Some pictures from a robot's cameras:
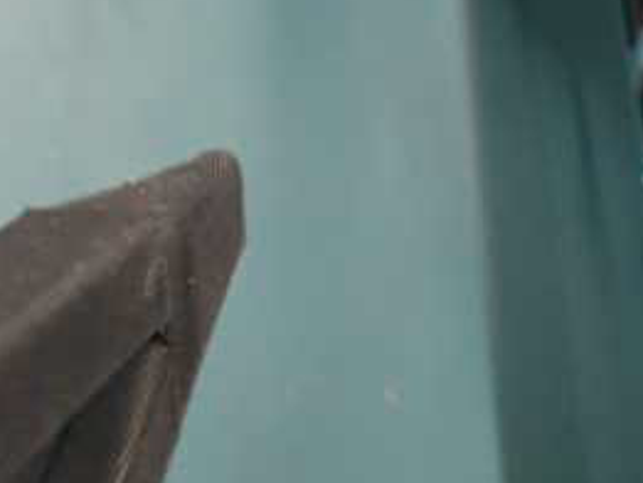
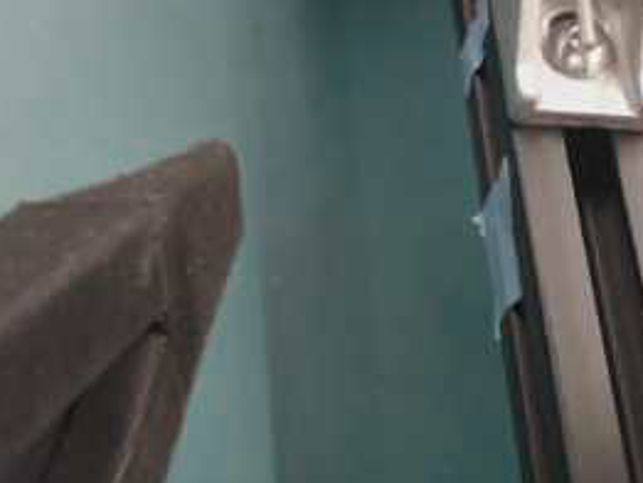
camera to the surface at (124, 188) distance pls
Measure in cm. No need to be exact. 16 cm.
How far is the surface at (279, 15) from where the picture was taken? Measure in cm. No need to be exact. 25 cm.
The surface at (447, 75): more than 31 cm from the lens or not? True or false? False.
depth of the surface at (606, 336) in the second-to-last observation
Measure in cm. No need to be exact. 27 cm.
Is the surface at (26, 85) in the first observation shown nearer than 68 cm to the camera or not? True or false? True.
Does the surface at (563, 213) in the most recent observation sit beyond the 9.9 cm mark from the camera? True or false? True.
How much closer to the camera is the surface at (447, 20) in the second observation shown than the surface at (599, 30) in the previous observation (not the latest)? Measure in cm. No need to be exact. 6 cm.
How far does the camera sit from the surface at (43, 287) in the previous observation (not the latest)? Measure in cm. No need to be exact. 13 cm.
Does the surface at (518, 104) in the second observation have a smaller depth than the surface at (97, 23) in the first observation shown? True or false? True.
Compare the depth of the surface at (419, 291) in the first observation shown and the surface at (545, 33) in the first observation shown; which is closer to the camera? The surface at (419, 291) in the first observation shown.
